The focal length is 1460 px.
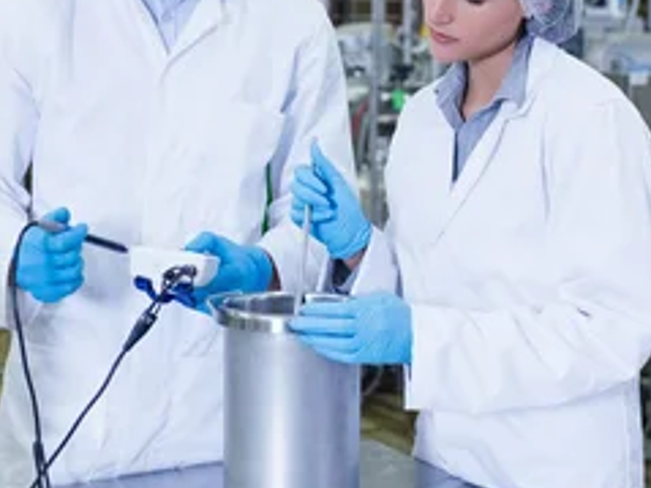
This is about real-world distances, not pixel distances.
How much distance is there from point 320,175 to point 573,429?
398 mm

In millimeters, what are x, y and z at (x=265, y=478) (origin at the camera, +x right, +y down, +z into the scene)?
(-56, 222, 1395)

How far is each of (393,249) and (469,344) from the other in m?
0.33

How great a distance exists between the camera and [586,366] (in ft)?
4.76

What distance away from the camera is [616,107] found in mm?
1534

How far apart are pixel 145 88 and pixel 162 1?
129 millimetres

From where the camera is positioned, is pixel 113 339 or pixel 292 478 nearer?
pixel 292 478

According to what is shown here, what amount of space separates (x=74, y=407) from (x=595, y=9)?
11.3ft

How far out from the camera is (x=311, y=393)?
1359mm

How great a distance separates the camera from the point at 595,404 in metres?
1.60

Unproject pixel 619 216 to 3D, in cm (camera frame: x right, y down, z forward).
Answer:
(30, -3, 147)

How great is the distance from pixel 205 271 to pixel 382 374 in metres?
3.72

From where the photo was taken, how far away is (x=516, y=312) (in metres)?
1.48

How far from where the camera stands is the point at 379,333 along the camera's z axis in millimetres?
1371

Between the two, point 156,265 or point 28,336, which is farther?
point 28,336

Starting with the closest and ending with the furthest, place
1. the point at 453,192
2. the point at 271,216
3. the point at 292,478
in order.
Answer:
the point at 292,478, the point at 453,192, the point at 271,216

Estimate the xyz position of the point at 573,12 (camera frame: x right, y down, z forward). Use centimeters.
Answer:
(30, -28, 175)

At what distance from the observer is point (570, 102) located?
1551 millimetres

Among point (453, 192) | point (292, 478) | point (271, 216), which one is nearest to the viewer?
point (292, 478)

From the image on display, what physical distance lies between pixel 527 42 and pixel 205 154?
1.42ft

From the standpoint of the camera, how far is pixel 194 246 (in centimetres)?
170

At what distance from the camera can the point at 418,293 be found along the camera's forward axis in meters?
1.70
